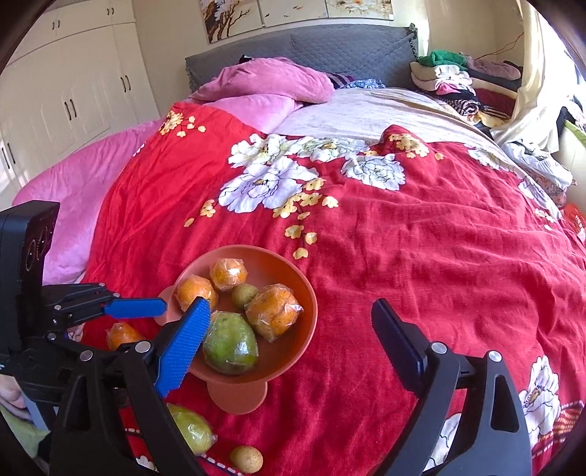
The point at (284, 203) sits 30 centimetres from the camera.
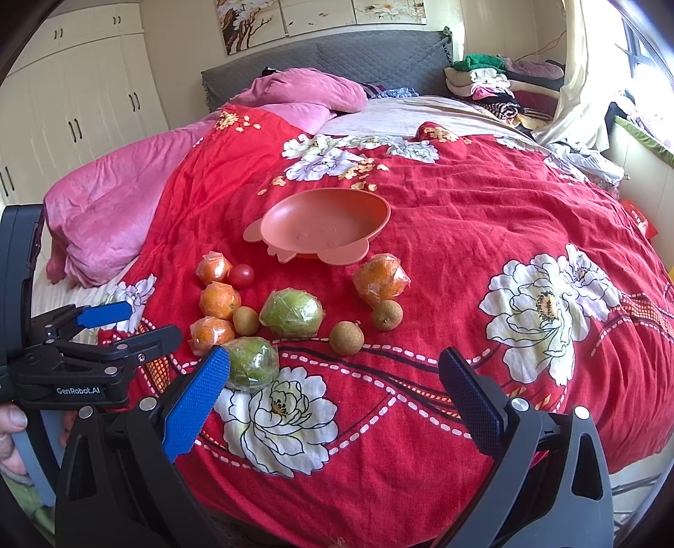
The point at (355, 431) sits 15 centimetres from the camera.
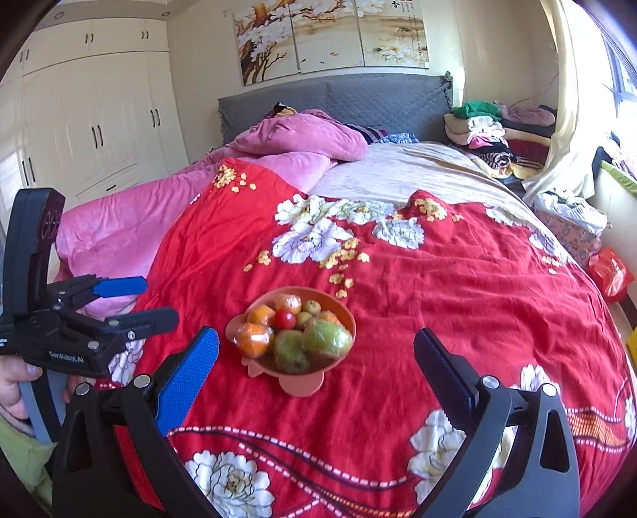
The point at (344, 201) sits 64 centimetres from the camera.
